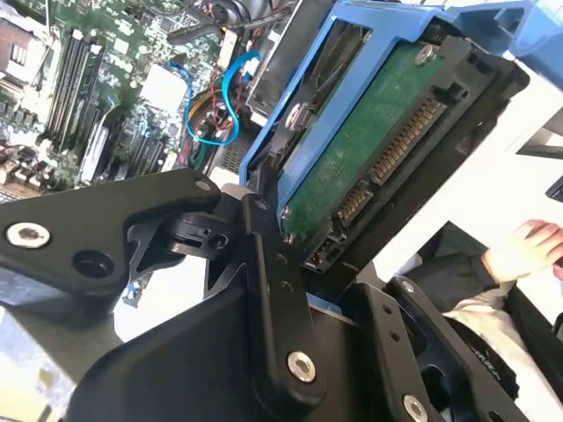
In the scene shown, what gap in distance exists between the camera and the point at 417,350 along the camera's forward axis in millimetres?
106

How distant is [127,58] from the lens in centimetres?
39.7

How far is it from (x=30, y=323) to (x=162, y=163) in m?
0.419

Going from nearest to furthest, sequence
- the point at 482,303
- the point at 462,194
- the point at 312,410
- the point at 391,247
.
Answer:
the point at 312,410, the point at 462,194, the point at 391,247, the point at 482,303

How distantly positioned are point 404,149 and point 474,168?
1.499 feet

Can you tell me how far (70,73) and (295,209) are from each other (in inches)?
15.28

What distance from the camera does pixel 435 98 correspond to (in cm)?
8.9

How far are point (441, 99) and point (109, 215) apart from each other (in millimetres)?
85

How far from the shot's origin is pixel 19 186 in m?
0.467

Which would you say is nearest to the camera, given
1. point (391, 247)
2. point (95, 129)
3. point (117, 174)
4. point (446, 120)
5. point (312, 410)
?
point (312, 410)

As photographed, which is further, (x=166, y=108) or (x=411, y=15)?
(x=166, y=108)

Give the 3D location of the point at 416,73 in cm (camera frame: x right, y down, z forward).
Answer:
(3.8, -3.8, 9.6)

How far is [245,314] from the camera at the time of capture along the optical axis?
0.079 m

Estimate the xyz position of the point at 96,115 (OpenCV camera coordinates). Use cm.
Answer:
(-22.6, -11.5, 42.4)

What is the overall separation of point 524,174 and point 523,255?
0.182 meters

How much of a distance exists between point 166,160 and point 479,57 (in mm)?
419

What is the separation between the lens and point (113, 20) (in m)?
0.378

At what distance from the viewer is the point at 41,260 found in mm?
61

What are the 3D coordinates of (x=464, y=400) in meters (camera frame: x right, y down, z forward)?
(0.046, 0.048, 0.087)

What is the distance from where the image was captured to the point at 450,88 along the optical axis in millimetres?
86

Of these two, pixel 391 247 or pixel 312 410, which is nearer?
pixel 312 410

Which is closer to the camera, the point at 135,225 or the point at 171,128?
the point at 135,225

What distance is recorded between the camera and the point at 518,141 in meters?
0.462
